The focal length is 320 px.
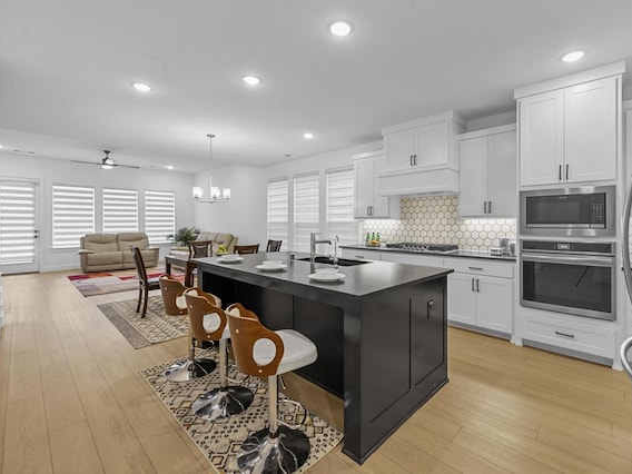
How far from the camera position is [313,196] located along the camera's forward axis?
7070mm

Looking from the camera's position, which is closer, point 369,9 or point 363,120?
point 369,9

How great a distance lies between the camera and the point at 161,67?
10.7 ft

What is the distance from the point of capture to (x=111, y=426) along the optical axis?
2.15 metres

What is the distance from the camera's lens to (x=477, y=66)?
3066 millimetres

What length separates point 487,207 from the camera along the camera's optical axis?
4059 mm

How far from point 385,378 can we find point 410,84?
9.92 feet

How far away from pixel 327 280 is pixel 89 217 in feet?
30.6

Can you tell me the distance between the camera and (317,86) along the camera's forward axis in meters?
3.63

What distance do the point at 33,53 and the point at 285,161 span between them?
16.6ft

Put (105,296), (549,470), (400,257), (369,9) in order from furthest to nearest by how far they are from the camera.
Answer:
(105,296) → (400,257) → (369,9) → (549,470)

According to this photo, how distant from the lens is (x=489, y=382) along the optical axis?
2.68 metres

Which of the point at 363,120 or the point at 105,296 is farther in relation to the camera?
the point at 105,296

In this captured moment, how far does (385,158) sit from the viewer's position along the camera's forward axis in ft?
16.2

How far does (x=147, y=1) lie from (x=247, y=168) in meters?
6.24

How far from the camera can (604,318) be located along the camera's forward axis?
292cm

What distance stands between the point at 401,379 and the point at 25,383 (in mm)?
3039

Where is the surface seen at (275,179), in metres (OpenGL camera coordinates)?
(-0.99, 1.42, -8.04)

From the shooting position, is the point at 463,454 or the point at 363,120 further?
the point at 363,120

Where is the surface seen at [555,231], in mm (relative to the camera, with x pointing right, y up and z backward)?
(2474, 53, -3226)

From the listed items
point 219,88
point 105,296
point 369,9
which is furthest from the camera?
point 105,296

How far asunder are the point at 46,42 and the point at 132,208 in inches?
295

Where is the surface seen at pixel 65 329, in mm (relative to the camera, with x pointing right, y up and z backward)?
(-3079, -1142, -4097)
